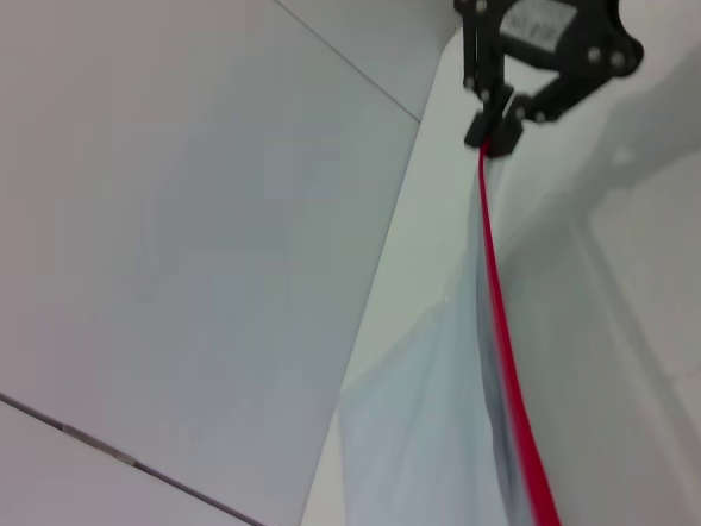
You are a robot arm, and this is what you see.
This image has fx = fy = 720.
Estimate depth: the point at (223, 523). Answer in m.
0.463 metres
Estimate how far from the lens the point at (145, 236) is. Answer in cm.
50.7 centimetres
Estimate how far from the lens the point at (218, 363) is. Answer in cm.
50.5 centimetres
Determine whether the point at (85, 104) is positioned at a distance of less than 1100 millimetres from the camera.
Yep
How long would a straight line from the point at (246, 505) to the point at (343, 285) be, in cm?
20.1 centimetres
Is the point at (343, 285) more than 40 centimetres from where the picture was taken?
Yep
